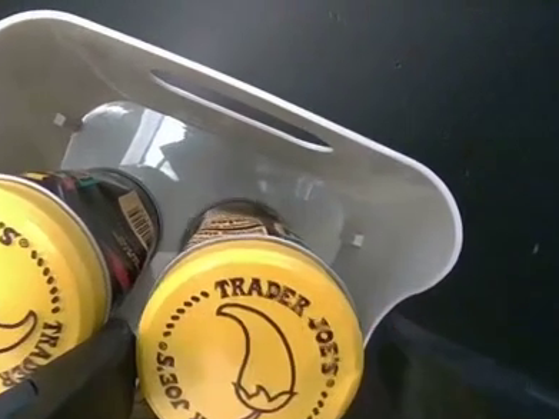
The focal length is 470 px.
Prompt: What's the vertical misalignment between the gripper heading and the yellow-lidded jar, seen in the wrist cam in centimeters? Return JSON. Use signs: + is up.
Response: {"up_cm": 1.0}

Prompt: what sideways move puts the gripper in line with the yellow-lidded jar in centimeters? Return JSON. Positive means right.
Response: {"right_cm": -0.3}

